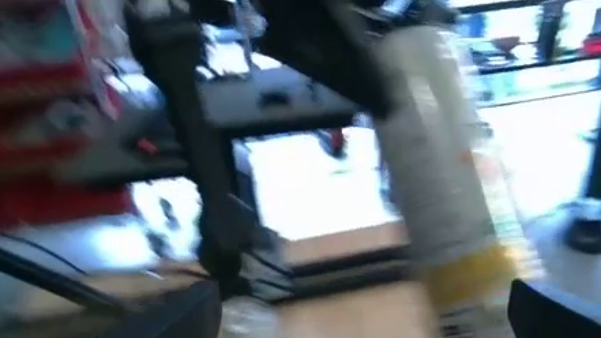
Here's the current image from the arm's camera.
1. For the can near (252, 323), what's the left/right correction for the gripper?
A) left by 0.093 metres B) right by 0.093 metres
A
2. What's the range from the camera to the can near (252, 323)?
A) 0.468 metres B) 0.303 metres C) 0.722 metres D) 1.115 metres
A
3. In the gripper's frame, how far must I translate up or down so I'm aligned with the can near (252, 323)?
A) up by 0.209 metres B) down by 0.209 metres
B
